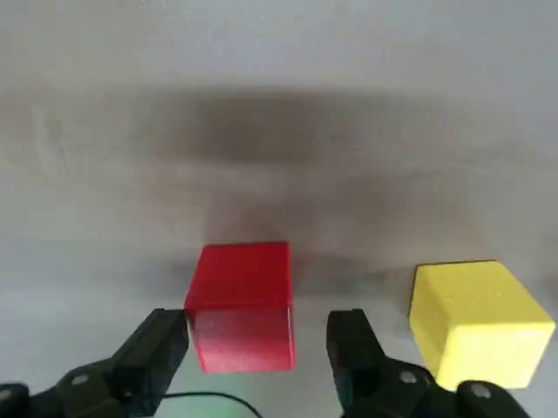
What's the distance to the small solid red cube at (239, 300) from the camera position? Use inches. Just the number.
5.8
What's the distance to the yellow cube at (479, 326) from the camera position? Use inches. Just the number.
6.1
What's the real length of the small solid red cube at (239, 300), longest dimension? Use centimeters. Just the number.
6.5
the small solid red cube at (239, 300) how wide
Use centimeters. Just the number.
4.6
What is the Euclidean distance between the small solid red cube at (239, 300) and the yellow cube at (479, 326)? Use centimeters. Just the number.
11.2
